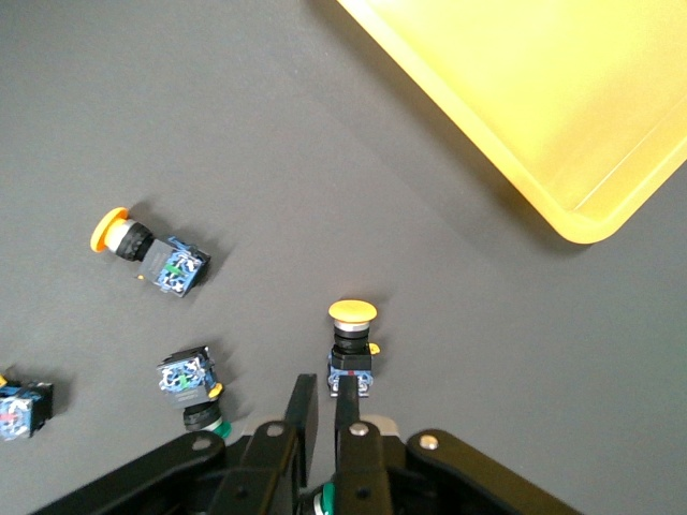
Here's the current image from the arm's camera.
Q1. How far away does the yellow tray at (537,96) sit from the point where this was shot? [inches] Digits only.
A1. 13.3

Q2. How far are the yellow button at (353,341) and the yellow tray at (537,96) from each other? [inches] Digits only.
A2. 9.9

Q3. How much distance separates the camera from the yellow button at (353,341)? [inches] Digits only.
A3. 13.3

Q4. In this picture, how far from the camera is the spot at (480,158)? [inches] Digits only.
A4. 13.6

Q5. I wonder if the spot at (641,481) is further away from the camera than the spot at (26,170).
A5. yep

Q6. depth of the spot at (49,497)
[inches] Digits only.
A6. 14.5

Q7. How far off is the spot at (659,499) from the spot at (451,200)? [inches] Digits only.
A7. 14.9

